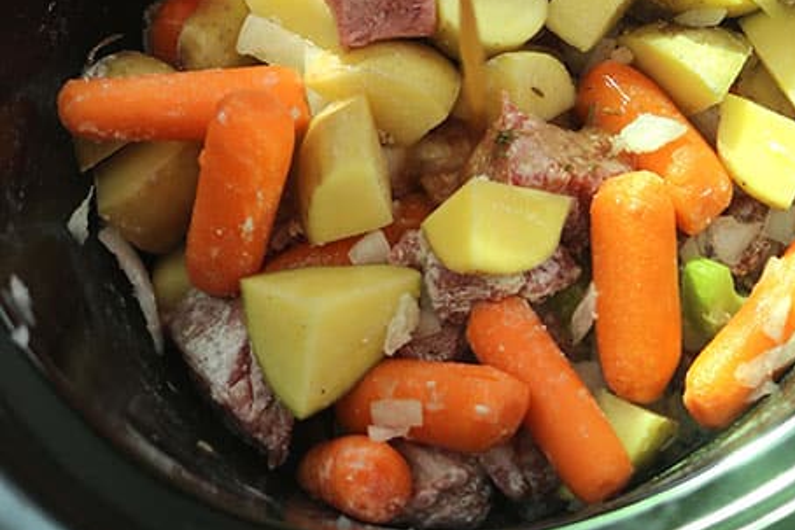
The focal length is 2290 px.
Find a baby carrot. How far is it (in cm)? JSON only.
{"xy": [170, 104], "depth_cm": 54.4}
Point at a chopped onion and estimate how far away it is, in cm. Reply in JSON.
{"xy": [135, 282], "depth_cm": 54.6}
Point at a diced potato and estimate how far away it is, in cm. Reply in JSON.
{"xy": [323, 327], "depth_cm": 51.9}
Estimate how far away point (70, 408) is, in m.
0.48
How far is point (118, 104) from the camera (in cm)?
54.3
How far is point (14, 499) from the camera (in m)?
0.45
